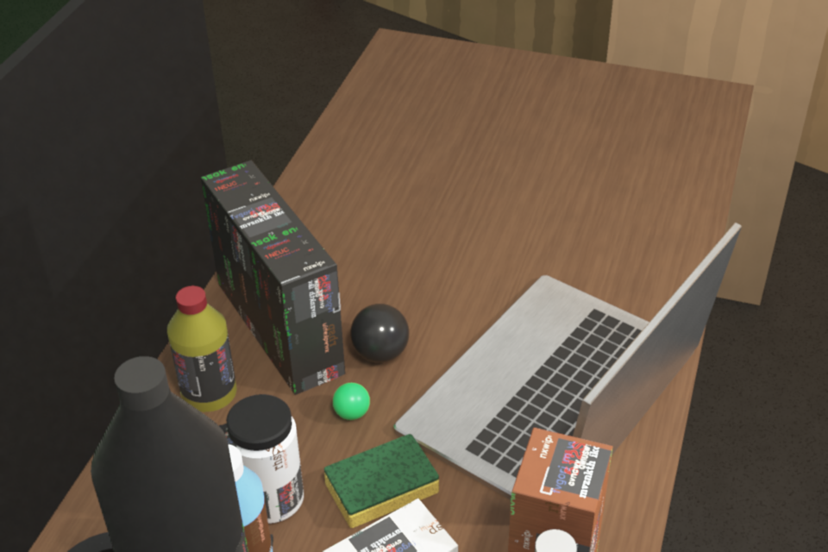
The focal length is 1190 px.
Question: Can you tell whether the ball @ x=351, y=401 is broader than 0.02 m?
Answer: Yes.

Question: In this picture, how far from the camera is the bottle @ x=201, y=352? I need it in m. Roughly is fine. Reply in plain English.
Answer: The estimated depth of the bottle @ x=201, y=352 from the camera is 1.2 m.

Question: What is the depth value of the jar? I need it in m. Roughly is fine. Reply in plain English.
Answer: The jar sits 1.1 m from the camera.

